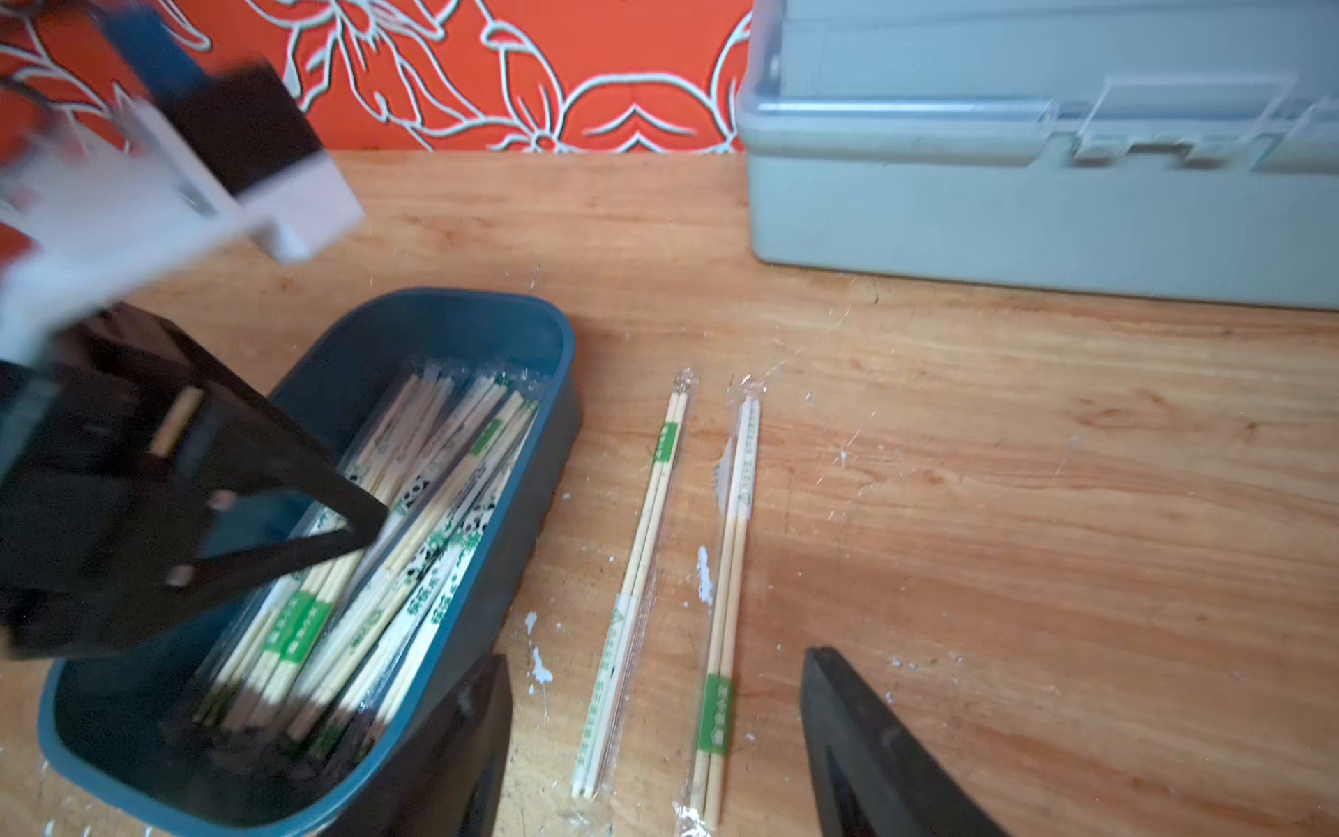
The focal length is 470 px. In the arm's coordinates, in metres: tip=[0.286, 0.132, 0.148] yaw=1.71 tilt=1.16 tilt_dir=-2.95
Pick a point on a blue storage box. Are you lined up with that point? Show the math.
Blue storage box: at (109, 699)
Spot straight below the gripper: (694, 756)
Error right in the image ≈ -0.249 m
Error up in the image ≈ 0.015 m
Image right, in the arm's axes = (cos(yaw), sin(yaw)) = (cos(1.71), sin(1.71)) = (-0.139, 0.990)
Image up, in the arm's axes = (-sin(yaw), cos(yaw)) = (-0.990, -0.139)
Move = error right · image right + error up · image up = -0.249 · (-0.139, 0.990) + 0.015 · (-0.990, -0.139) = (0.020, -0.249) m
Target = tip + move = (0.286, 0.132) + (0.020, -0.249) = (0.306, -0.117) m
Length of the move = √(0.020² + (-0.249)²) = 0.250 m
Lined up (within 0.02 m)? 0.250 ≥ 0.02, so no
